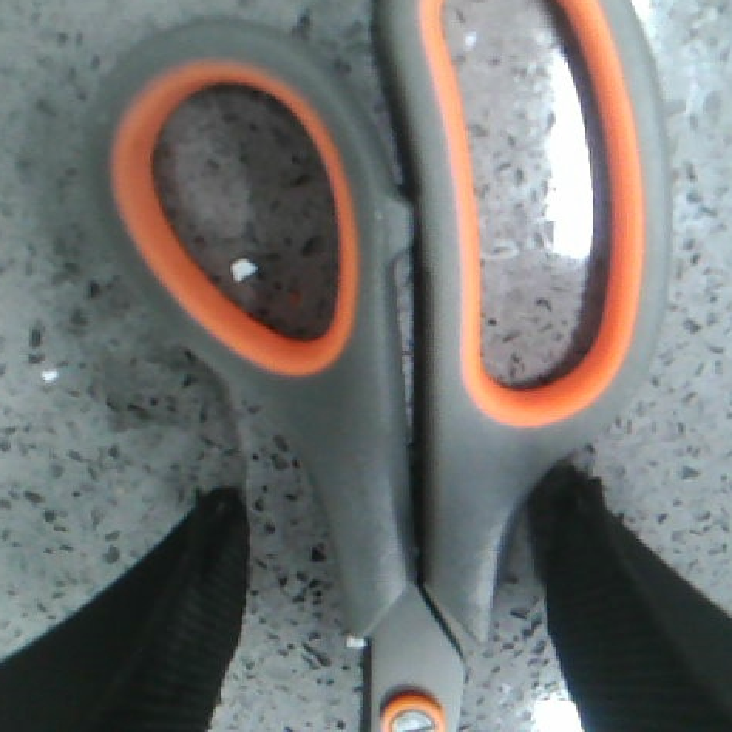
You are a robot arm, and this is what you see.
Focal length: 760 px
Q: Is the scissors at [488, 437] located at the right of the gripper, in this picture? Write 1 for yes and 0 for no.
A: 1
